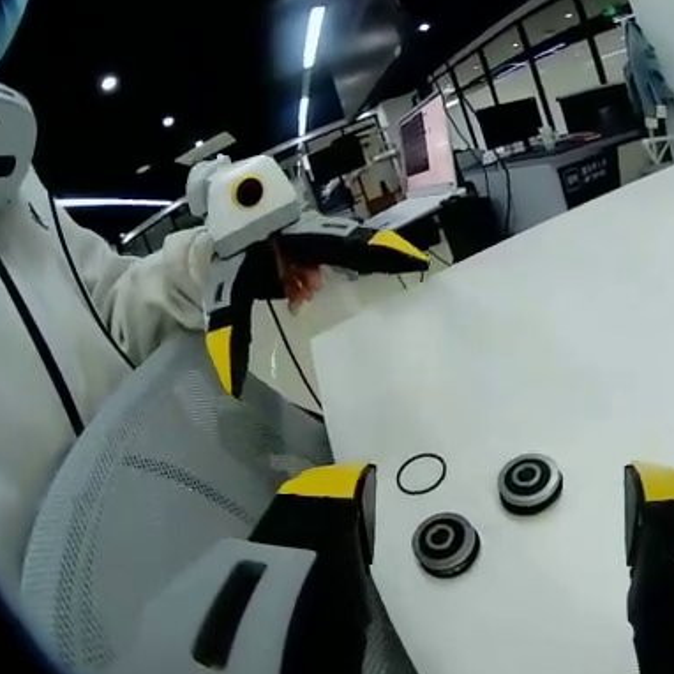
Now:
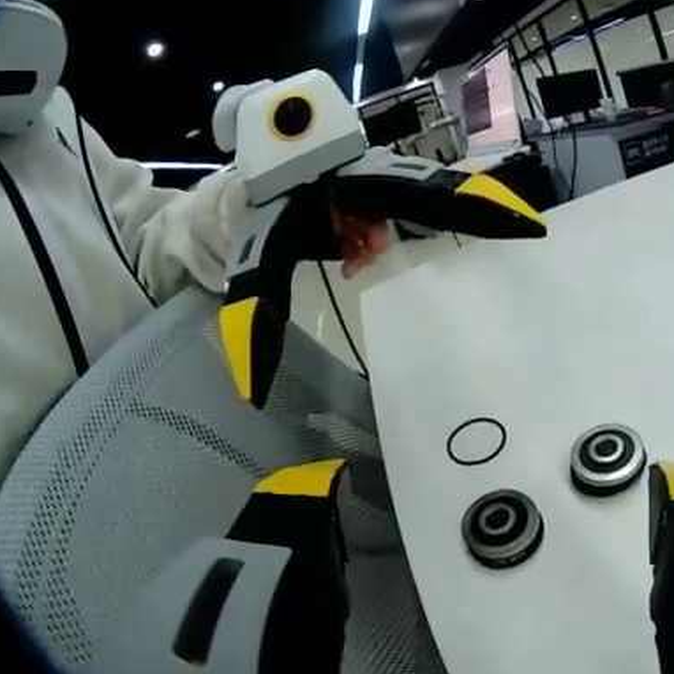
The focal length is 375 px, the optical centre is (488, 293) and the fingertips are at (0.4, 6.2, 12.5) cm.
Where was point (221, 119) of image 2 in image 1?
[193, 191]
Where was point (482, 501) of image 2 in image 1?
[427, 523]
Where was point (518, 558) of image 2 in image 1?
[460, 568]
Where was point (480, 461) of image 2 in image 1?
[424, 490]
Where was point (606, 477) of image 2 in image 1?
[528, 498]
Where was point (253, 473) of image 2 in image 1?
[232, 512]
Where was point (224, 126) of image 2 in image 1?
[197, 197]
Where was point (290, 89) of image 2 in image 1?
[245, 170]
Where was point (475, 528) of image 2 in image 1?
[423, 545]
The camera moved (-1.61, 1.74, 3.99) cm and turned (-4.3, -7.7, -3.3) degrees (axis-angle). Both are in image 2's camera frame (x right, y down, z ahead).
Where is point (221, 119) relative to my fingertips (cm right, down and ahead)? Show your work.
In image 1: (193, 191)
Lens distortion: too large to triangulate
Estimated depth ≈ 16.0 cm
Right of the camera ≈ -15.6 cm
Down from the camera ≈ -10.2 cm
Offset = (right, down, depth) - fingertips = (-15.6, -10.2, 16.0) - (0.4, 6.2, 12.5) = (-16.0, -16.4, 3.5) cm
Between the fingers? no
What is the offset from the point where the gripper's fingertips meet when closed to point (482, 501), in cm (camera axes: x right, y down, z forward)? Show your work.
In image 1: (427, 523)
Lens distortion: too large to triangulate
Estimated depth ≈ 18.1 cm
Right of the camera ≈ -0.3 cm
Down from the camera ≈ 11.3 cm
Offset = (right, down, depth) - fingertips = (-0.3, 11.3, 18.1) - (0.4, 6.2, 12.5) = (-0.7, 5.1, 5.6) cm
Between the fingers? no
